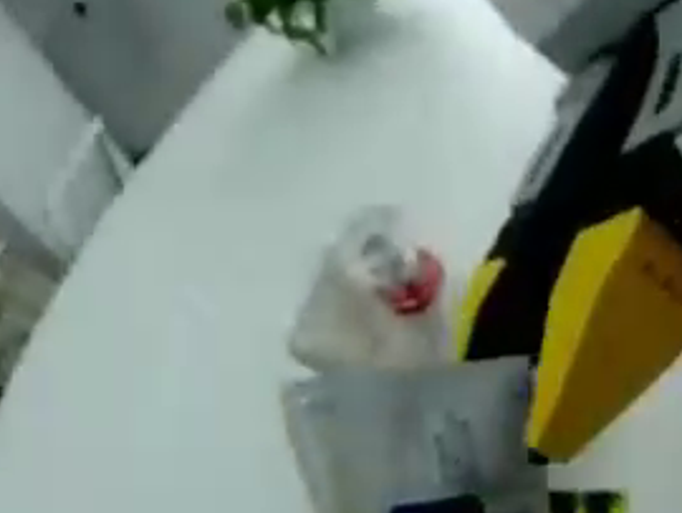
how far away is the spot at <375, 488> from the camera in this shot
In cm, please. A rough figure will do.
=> 12 cm
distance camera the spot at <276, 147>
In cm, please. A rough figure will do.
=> 85 cm
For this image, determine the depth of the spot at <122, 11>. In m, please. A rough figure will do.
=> 2.86 m
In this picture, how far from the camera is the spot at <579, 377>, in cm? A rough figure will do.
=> 8 cm
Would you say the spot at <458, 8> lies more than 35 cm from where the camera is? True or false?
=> true
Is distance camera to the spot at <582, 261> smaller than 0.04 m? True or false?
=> false
